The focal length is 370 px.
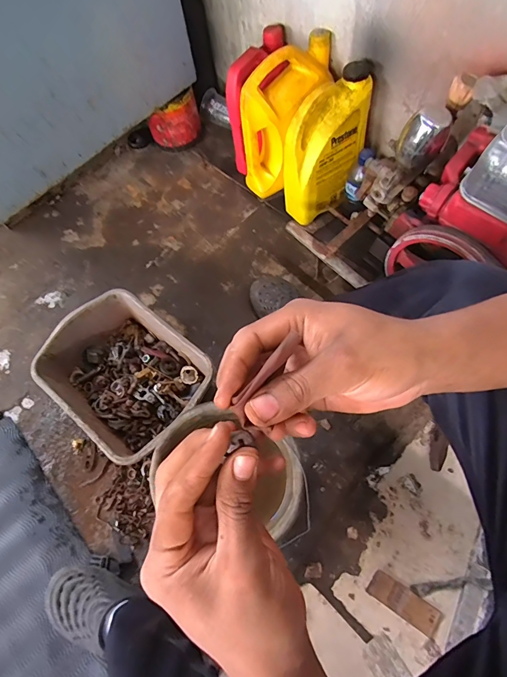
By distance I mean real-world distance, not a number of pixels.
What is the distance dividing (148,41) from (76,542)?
1058 mm

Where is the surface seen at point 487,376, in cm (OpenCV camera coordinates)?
(16.2, 2.6, 25.9)

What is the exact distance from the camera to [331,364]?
0.207m

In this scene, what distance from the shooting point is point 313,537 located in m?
0.727

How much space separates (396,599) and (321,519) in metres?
0.182

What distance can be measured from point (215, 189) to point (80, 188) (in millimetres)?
395

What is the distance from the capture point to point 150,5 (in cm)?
76.4

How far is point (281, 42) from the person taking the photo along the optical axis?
853 millimetres

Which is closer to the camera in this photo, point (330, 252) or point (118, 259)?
point (330, 252)

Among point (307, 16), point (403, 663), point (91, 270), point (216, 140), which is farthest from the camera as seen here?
point (216, 140)

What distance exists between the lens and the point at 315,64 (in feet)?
2.596

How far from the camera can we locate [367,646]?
658 millimetres

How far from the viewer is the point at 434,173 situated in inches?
26.98

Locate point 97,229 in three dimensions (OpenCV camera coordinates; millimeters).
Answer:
(-432, -302, 1038)

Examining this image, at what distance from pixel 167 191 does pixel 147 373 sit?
0.564 meters

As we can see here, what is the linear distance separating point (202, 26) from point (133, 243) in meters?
0.605

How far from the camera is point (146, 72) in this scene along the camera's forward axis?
85.1 centimetres

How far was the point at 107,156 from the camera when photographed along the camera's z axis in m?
1.117

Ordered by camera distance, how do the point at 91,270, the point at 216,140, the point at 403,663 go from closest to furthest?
1. the point at 403,663
2. the point at 91,270
3. the point at 216,140

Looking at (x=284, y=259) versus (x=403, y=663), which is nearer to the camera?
(x=403, y=663)

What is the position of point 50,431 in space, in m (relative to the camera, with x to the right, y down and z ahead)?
(-0.456, 0.208, 0.838)

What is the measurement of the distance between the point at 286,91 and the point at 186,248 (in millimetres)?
431

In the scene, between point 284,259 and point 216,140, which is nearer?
point 284,259
